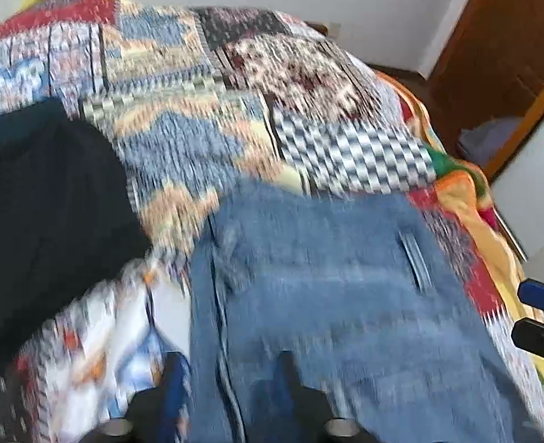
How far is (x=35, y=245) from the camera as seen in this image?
21.4cm

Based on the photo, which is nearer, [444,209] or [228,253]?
[228,253]

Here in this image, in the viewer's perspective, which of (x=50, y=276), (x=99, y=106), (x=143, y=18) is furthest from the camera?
(x=143, y=18)

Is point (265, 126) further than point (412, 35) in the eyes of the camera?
No

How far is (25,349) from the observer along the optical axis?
19.9cm

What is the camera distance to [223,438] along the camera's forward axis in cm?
14.0

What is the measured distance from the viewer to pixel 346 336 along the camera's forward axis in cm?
17.0

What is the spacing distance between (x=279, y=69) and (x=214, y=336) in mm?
435

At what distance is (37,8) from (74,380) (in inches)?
25.45

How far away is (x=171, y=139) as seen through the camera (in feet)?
1.020

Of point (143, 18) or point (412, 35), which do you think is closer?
point (143, 18)

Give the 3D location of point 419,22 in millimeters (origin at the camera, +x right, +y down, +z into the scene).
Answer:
(962, -1294, 1799)

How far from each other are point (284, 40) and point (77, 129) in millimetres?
363

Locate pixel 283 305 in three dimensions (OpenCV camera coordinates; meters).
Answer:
(0.006, 0.044, 0.179)

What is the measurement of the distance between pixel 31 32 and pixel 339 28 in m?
1.656

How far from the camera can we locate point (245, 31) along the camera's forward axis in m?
0.539

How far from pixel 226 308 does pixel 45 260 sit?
5.44 inches

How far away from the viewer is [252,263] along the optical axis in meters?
0.196

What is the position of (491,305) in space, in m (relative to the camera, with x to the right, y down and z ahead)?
(0.277, 0.090, 0.359)

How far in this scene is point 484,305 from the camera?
0.354 meters

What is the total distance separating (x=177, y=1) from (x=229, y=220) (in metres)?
1.390

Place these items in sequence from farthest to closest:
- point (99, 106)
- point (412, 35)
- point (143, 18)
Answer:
point (412, 35) > point (143, 18) > point (99, 106)

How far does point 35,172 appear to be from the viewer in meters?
0.274
